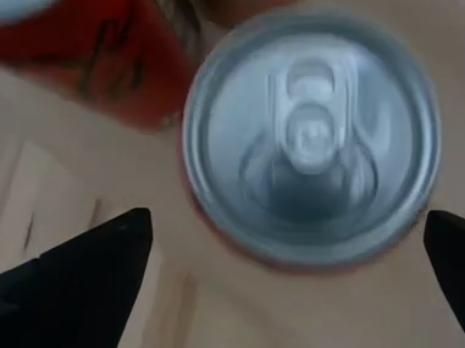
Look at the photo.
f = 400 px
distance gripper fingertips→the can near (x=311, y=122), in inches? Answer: 1.3 in
